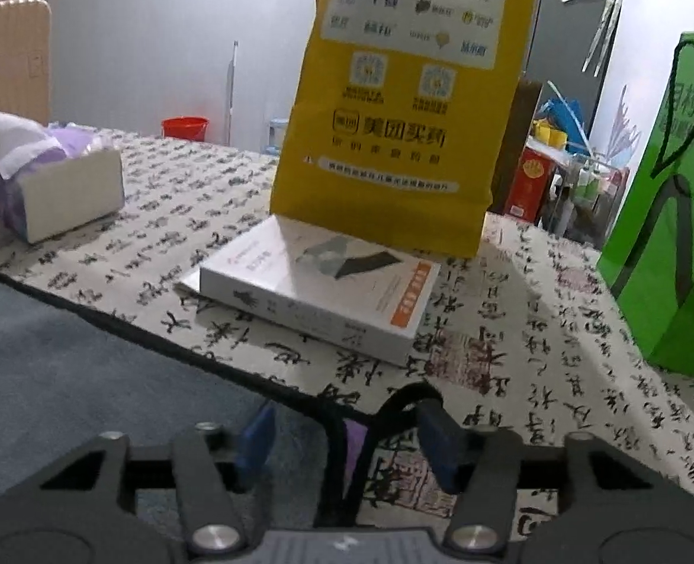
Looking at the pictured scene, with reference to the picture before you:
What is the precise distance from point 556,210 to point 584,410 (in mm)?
1700

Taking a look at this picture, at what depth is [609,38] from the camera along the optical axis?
6.756 ft

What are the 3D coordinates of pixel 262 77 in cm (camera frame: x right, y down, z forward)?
(-52.9, -128.1, 251.5)

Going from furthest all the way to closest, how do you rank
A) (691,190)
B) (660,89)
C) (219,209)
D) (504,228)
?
(660,89), (504,228), (219,209), (691,190)

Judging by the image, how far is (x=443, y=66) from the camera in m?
0.266

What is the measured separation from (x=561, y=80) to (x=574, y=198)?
1.193 meters

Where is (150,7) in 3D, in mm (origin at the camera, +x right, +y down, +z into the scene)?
(-1386, -1966, 2461)

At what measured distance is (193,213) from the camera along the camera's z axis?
1.220 feet

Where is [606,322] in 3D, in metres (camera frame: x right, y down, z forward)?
(0.209, 0.030, 0.311)

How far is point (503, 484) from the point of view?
2.67 inches

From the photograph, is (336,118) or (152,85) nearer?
(336,118)

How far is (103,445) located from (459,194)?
30.4 cm

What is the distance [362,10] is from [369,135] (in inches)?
3.55

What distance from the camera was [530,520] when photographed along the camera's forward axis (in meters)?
0.159

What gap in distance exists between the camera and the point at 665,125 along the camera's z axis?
30.6 centimetres

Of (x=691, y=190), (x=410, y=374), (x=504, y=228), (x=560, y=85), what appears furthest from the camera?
(x=560, y=85)

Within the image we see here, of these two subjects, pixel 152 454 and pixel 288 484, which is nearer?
pixel 152 454

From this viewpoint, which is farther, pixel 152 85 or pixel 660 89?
pixel 152 85

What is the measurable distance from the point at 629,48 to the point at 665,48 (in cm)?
65.1

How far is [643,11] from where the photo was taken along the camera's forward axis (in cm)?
148.4

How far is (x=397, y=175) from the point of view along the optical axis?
0.317 m

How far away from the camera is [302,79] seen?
0.301m

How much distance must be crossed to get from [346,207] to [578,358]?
20.5 centimetres
